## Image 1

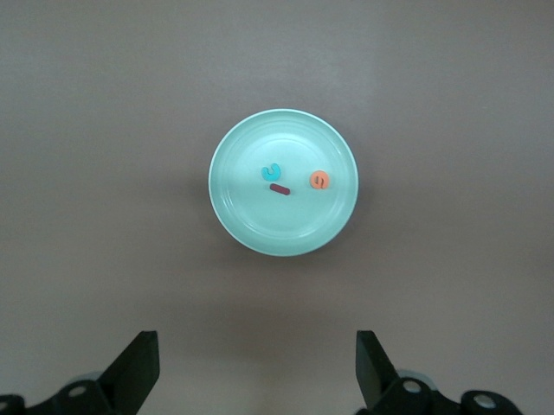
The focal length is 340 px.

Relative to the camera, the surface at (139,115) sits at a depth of 45.1 cm.
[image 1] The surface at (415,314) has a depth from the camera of 51.3 cm.
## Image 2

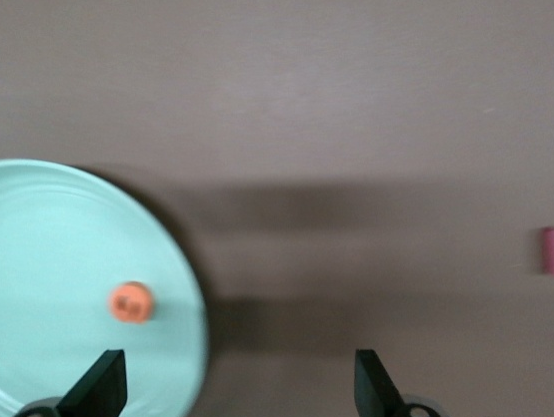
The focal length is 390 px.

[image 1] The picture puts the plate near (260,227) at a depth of 47.8 cm.
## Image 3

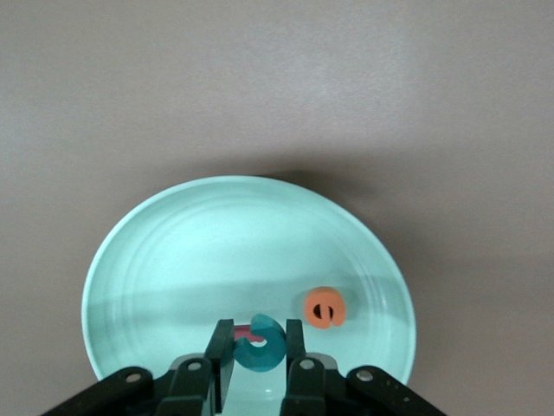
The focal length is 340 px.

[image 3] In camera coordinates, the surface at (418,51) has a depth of 17.8 cm.
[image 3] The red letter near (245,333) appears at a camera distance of 15.3 cm.
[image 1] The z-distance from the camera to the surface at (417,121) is 44.6 cm.
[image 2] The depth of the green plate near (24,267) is 24.2 cm.
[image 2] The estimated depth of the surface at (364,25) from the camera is 21.4 cm.
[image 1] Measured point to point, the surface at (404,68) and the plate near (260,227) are 28.5 cm apart.
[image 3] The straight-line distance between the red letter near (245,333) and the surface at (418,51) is 16.9 cm.
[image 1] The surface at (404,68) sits 43.0 cm from the camera.
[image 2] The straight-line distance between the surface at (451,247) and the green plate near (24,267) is 26.6 cm.
